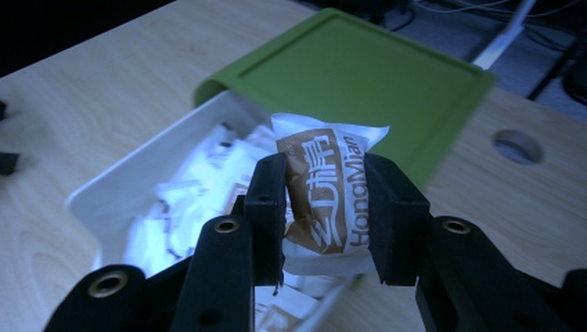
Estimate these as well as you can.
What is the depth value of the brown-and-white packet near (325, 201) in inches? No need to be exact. 3 inches
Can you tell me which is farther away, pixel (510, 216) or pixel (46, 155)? pixel (46, 155)
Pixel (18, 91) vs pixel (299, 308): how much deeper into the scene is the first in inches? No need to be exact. 9 inches
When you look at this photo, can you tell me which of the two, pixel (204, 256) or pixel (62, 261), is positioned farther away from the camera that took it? pixel (62, 261)
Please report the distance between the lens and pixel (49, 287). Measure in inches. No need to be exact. 9 inches
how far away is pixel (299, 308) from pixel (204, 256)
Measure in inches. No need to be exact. 5 inches
